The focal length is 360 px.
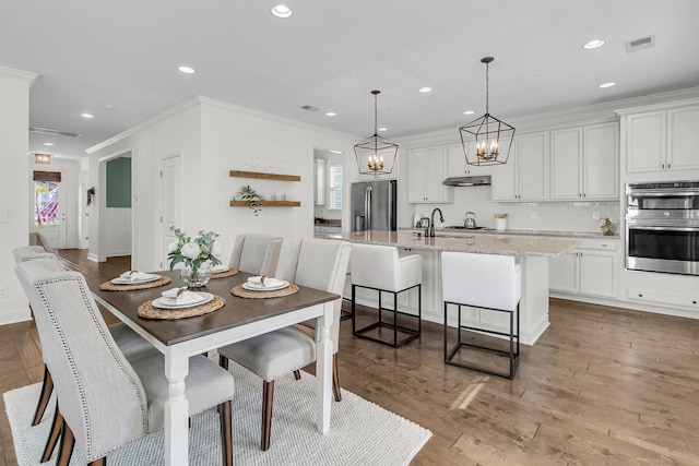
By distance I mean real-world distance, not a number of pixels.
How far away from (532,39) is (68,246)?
12125 mm

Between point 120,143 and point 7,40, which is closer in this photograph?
point 7,40

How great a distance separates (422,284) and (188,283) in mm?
2361

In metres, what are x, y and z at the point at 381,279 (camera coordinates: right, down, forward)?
(0.28, 0.41, 3.20)

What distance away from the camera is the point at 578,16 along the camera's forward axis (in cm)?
264

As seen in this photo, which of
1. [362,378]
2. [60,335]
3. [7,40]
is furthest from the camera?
[7,40]

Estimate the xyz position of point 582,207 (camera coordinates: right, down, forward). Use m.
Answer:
(3.29, -0.35, 5.11)

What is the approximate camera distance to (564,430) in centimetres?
196

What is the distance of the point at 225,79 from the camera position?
152 inches

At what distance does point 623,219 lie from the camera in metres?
4.29

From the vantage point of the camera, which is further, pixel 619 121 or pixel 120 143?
pixel 120 143

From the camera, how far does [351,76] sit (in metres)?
3.80

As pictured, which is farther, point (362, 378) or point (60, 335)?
point (362, 378)

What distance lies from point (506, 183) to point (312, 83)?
3.30 m

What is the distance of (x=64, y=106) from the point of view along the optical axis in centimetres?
489

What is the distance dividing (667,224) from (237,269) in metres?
4.56

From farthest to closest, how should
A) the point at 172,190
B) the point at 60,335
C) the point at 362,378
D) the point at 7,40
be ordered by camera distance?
the point at 172,190 > the point at 7,40 > the point at 362,378 > the point at 60,335

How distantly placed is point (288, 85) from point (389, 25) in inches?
63.6

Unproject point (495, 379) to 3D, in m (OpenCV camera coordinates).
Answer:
(1.03, 1.03, 2.56)

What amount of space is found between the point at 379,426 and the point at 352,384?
507 mm

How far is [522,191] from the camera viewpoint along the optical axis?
5363mm

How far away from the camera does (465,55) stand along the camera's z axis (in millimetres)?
3268

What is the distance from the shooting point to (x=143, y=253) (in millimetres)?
5836
